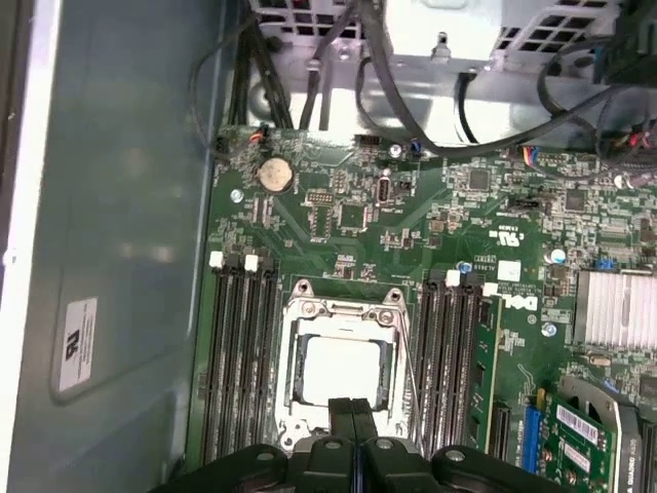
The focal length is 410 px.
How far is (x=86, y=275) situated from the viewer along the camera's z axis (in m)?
0.141

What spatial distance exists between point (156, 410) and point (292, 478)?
0.139 m

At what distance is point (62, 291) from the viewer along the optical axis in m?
0.130

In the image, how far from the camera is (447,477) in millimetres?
103

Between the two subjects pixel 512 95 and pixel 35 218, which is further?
pixel 512 95

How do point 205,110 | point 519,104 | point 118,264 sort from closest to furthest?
point 118,264, point 205,110, point 519,104

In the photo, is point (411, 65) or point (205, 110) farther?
point (205, 110)

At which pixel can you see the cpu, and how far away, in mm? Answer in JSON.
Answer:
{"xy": [339, 368], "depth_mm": 237}

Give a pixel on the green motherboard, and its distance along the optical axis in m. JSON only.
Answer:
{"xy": [349, 216], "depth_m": 0.248}

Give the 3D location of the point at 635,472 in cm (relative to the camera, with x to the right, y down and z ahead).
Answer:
(13.1, 9.4, 17.1)

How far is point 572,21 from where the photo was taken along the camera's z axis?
0.218m

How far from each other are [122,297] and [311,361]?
0.371ft

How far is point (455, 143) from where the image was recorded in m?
0.258

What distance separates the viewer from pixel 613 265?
234 mm

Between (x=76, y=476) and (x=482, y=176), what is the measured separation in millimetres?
245

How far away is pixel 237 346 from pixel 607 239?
0.231m

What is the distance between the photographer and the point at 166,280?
0.683 feet

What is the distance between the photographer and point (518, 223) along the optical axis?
0.243 m

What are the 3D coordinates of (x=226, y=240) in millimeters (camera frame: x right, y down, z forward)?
(-62, -6, 251)
